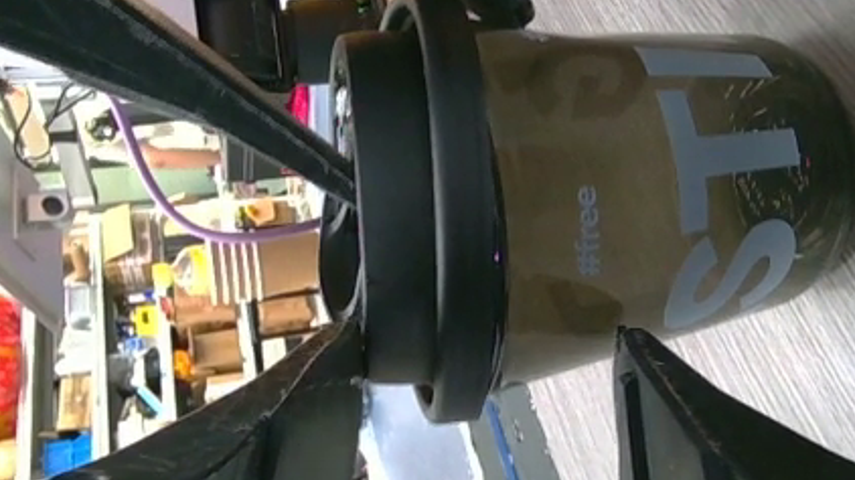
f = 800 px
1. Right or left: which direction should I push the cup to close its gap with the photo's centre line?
left
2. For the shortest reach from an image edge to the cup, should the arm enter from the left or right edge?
right
